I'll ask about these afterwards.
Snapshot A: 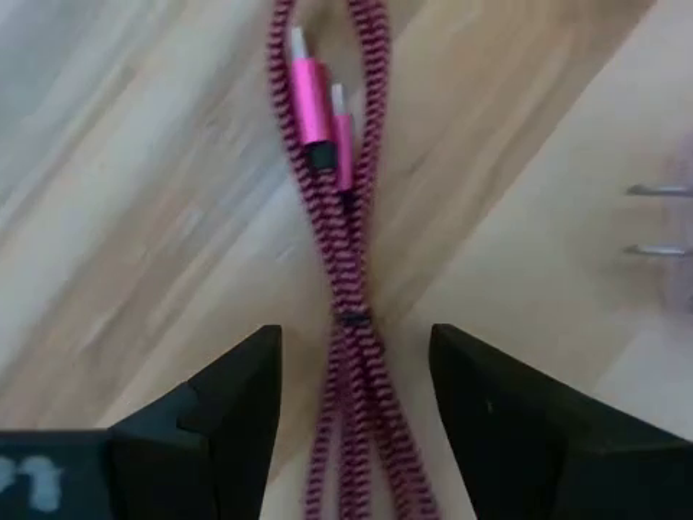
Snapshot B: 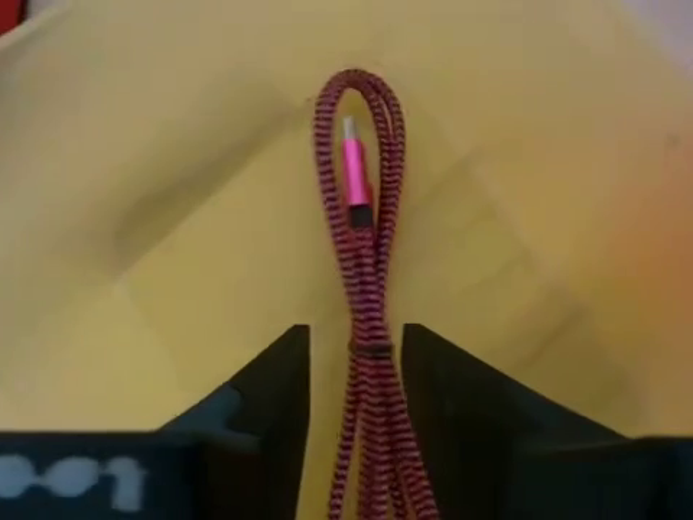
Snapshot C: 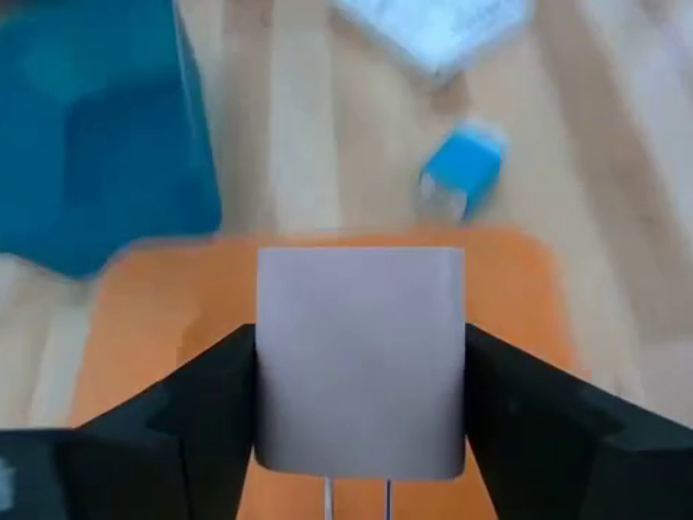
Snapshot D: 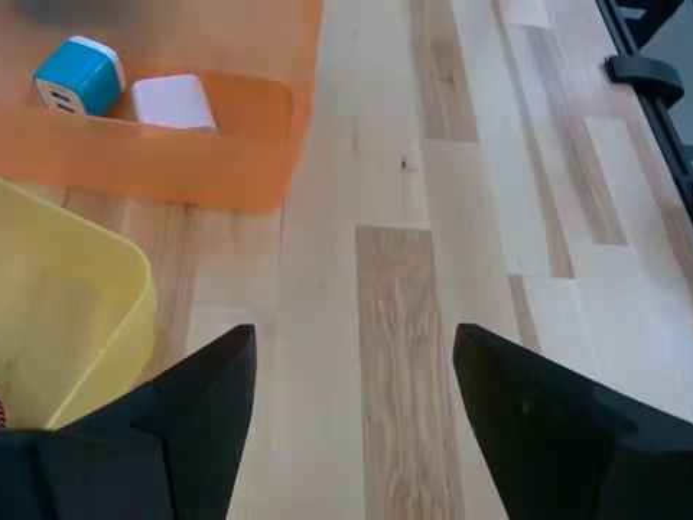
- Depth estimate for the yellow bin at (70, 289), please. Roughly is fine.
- ~226 mm
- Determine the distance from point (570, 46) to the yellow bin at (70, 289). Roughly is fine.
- ~414 mm
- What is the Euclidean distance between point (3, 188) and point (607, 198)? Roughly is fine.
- ~346 mm
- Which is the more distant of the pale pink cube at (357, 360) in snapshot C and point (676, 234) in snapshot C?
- Point (676, 234) in snapshot C
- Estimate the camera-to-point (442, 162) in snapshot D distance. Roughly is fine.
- ~313 mm
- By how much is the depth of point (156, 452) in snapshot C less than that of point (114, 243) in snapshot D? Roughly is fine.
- 128 mm
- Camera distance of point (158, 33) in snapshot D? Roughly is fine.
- ~307 mm
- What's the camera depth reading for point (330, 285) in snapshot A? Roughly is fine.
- ~113 mm
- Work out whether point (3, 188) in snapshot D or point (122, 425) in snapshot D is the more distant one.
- Point (3, 188) in snapshot D
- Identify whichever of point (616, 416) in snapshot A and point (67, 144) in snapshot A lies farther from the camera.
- Point (67, 144) in snapshot A
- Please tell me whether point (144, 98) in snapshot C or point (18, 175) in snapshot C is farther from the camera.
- Point (144, 98) in snapshot C
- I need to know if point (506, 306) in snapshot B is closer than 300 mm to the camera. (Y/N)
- Y
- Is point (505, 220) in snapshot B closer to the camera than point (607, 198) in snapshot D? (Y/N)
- Y
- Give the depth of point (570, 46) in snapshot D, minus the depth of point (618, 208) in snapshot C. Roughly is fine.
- 140 mm
